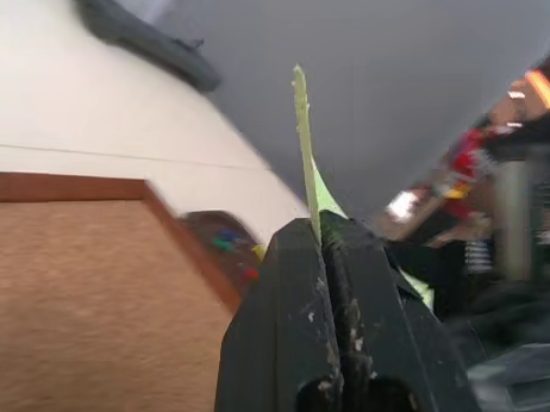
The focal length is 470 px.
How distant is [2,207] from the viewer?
209 mm

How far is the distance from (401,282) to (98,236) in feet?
0.67

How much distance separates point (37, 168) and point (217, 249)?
0.411 feet

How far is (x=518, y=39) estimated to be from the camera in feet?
2.85

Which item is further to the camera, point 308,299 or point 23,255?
point 23,255

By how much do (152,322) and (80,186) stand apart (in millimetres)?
91

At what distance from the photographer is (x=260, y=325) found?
6.7 cm

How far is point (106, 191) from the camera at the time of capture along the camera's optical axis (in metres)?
0.28

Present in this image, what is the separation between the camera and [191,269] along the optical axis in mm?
280

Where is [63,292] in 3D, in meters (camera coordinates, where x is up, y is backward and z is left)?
(-0.036, -0.197, 0.089)

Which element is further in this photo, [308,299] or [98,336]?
[98,336]

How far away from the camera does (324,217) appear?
93 millimetres

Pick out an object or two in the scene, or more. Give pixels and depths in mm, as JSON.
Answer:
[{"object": "small dark brown wooden tray", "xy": [216, 243], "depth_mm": 335}]

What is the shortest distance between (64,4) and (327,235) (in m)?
0.56

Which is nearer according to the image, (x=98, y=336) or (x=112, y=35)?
(x=98, y=336)

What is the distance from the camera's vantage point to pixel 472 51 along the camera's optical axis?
86.0cm

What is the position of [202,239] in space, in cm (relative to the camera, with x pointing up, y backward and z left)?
(-2.3, -32.5, 4.9)

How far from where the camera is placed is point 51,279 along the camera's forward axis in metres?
0.20
